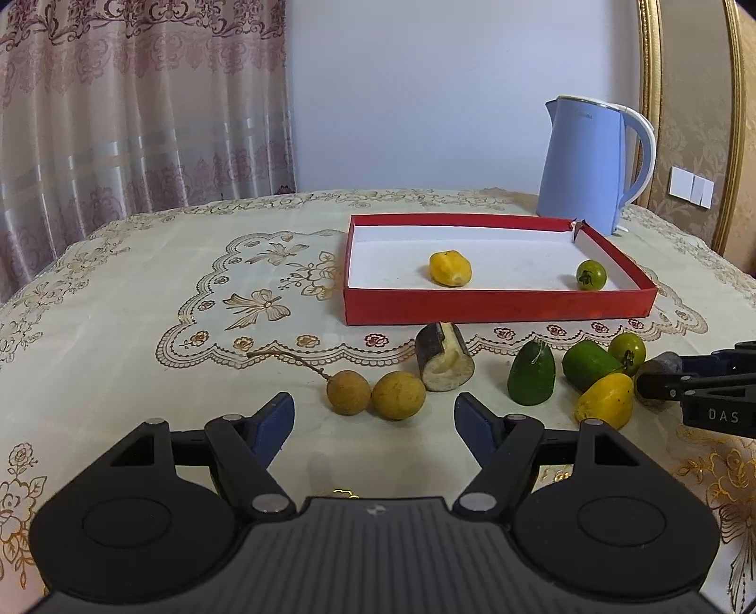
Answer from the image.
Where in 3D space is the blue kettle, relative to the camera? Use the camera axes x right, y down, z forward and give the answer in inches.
13.3, -9.2, 18.2
